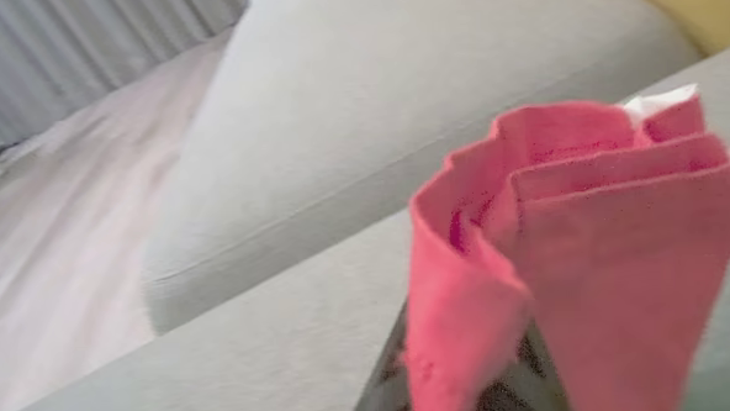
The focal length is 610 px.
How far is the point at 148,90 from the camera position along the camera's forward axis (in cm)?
318.6

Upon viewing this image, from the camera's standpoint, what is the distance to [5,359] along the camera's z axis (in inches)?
58.60

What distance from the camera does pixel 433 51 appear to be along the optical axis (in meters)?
0.589

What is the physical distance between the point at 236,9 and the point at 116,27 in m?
0.638

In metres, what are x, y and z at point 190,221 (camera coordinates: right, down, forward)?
(-0.158, 0.016, 0.594)

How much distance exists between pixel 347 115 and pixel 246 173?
10.9 cm

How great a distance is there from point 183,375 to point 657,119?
27.6 centimetres

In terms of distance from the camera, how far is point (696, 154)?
0.132 m

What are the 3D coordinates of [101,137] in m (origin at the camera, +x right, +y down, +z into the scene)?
(-1.124, -0.289, 2.853)

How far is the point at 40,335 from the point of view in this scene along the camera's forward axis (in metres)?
1.501

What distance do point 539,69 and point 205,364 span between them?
346mm

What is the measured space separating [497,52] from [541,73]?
0.055m

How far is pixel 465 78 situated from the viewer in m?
0.530

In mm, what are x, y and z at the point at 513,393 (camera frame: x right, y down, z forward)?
(18, 23, 71)

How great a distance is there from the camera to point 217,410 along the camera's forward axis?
0.947ft

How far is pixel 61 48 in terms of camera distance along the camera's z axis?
3562mm

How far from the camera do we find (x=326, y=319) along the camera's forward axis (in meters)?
0.306

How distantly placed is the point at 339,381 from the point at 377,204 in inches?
10.91
